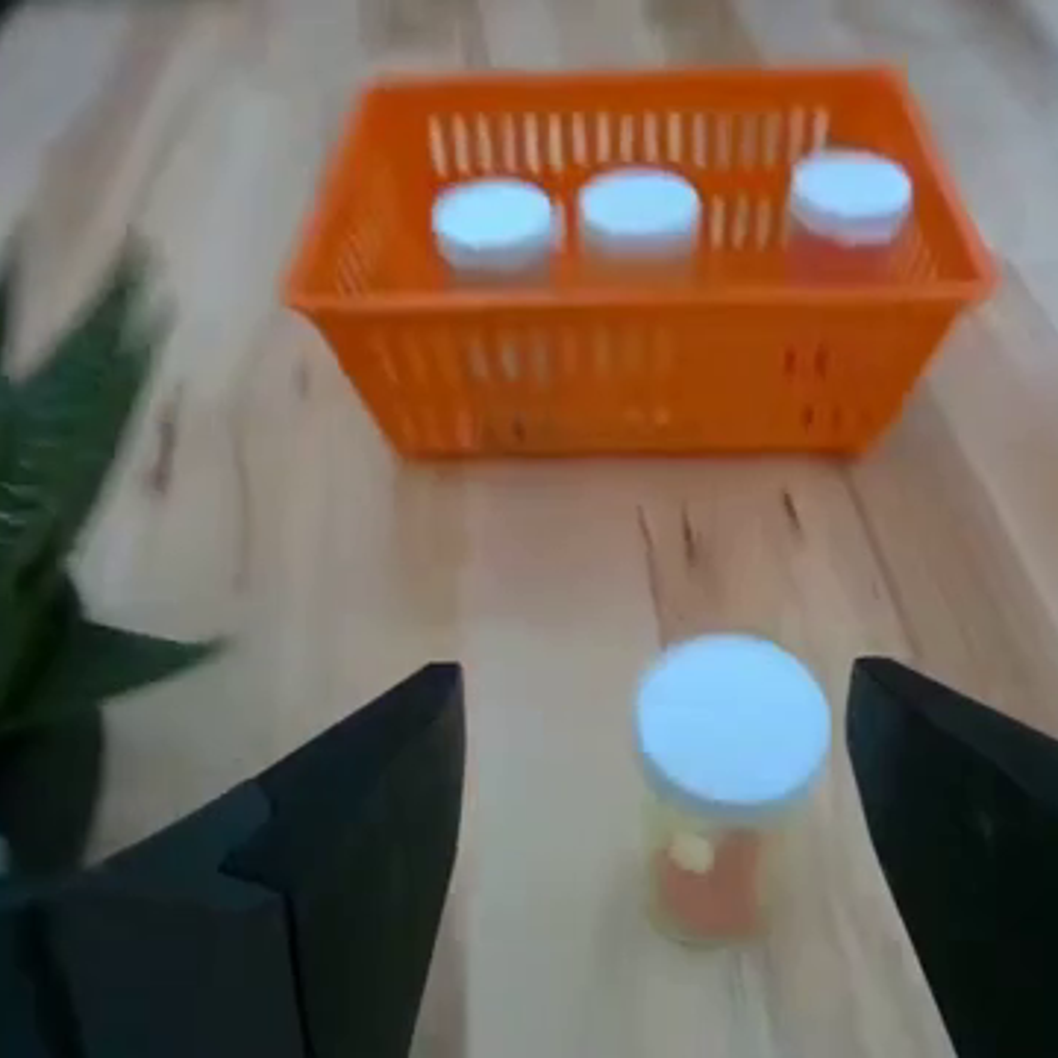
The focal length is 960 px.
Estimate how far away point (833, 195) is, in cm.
20.9
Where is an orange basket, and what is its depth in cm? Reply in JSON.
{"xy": [739, 362], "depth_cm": 21.5}
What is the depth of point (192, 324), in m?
0.295
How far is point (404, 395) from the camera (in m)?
0.227
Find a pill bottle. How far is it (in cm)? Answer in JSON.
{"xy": [733, 703], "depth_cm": 13.0}
